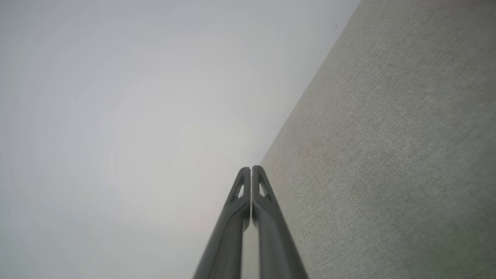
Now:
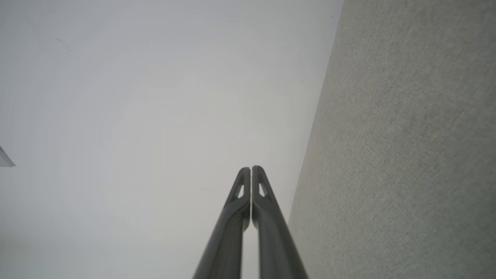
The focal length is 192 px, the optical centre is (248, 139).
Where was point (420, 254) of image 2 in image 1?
[335, 255]
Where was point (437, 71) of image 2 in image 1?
[385, 123]
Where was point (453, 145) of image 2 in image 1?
[379, 179]
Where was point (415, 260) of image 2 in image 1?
[331, 260]
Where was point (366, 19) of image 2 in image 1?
[348, 65]
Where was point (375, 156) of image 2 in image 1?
[323, 174]
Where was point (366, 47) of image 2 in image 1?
[341, 87]
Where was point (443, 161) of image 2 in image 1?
[370, 188]
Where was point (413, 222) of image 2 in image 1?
[337, 230]
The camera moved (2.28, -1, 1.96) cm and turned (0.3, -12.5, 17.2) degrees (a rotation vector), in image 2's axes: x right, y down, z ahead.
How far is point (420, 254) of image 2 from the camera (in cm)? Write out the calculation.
In image 1: (335, 255)
Lens distortion: too large to triangulate
Estimated depth ~ 14.8 cm
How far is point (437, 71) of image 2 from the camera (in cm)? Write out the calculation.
In image 1: (385, 123)
Lens distortion: too large to triangulate
Estimated depth ~ 13.7 cm
